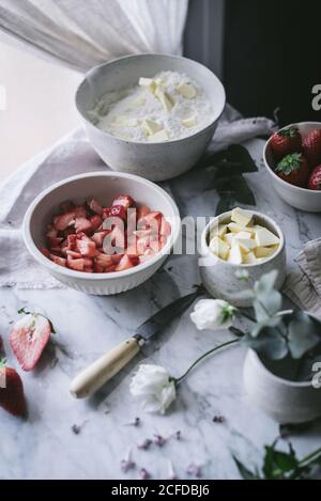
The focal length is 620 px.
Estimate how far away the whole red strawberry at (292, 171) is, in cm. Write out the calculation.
Edges: (296, 152), (296, 186)
Physical size: about 6.5 cm
Size in the image = 186 - 152 = 34 px
Distance = focal length * physical size / size in the image = 620 * 6.5 / 34 = 118.5 cm
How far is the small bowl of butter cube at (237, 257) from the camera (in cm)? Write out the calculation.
Edges: (242, 208), (242, 307)
Physical size: about 16.6 cm
Size in the image = 307 - 208 = 99 px
Distance = focal length * physical size / size in the image = 620 * 16.6 / 99 = 104.0 cm
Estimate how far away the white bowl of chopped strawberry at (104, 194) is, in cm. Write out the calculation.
Edges: (22, 233), (180, 233)
Physical size: about 28.1 cm
Size in the image = 180 - 22 = 158 px
Distance = focal length * physical size / size in the image = 620 * 28.1 / 158 = 110.3 cm
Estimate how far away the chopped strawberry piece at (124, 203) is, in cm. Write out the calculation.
Edges: (112, 202), (134, 202)
Physical size: about 4.0 cm
Size in the image = 134 - 112 = 22 px
Distance = focal length * physical size / size in the image = 620 * 4.0 / 22 = 112.7 cm
